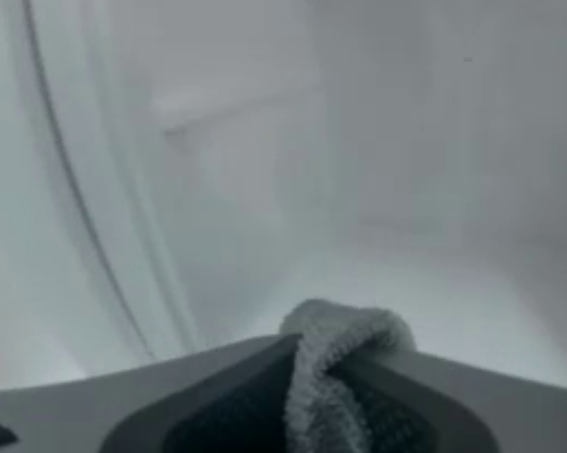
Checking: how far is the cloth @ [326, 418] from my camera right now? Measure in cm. About 8.5cm
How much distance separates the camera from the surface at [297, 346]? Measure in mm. About 96mm
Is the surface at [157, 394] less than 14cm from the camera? Yes
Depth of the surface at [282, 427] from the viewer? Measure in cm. About 9.2cm
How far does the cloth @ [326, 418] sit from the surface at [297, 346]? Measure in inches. About 0.8in
